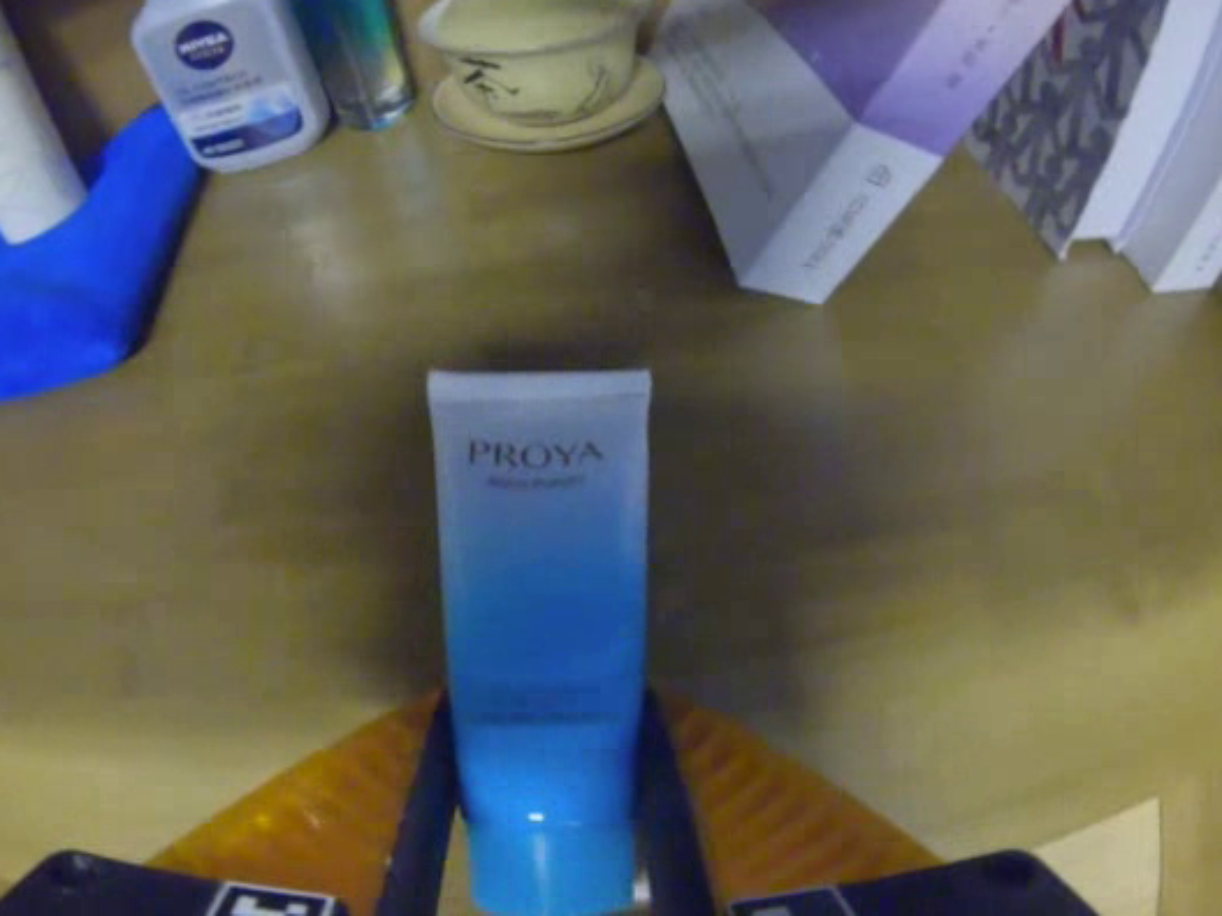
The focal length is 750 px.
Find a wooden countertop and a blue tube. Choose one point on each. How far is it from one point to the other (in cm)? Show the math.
Wooden countertop: pixel (1033, 536), depth: about 15.4 cm
Blue tube: pixel (541, 618), depth: about 11.9 cm
Difference in the image plane: about 11.8 cm
Depth difference = 15.4 - 11.9 = 3.5 cm
Distance = sqrt(difference in the image plane^2 + depth difference^2) = sqrt(11.8^2 + 3.5^2) = 12.3 cm
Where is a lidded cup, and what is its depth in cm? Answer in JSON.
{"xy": [539, 42], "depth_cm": 21.6}
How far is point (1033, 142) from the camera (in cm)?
20.5
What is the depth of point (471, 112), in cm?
25.6
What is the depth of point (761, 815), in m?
0.090
